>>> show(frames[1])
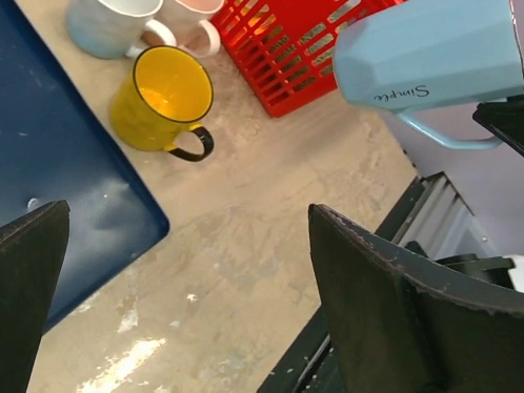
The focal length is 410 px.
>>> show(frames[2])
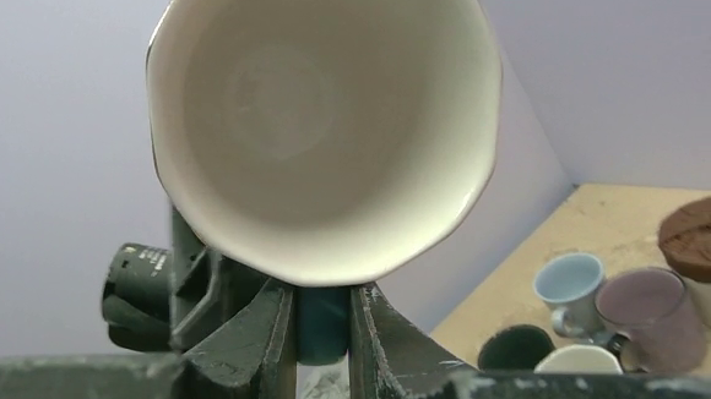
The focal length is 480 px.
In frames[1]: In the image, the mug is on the left.
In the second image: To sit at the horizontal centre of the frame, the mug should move left.
